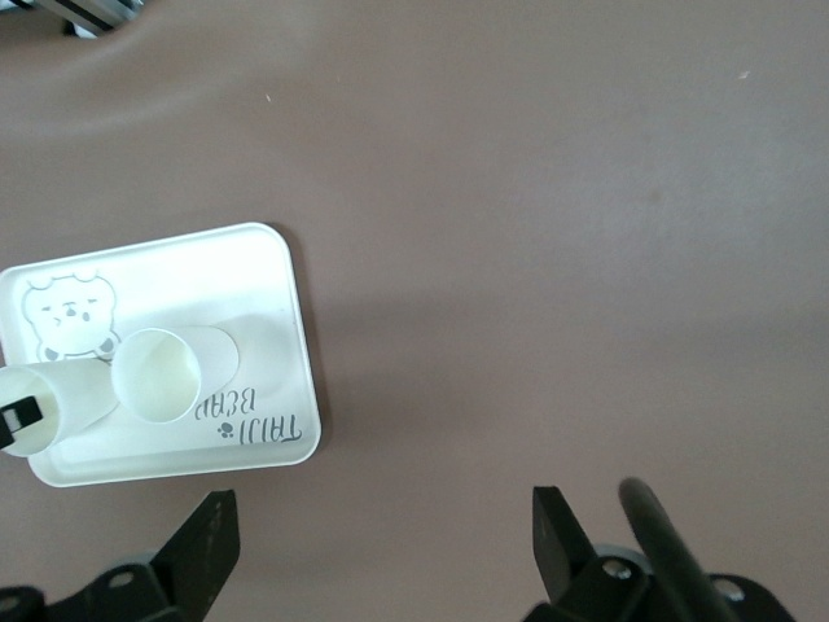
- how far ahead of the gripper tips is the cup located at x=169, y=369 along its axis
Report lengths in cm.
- 29.1 cm
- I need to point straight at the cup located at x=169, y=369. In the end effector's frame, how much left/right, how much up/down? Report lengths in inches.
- 8.4 in left, 1.0 in down
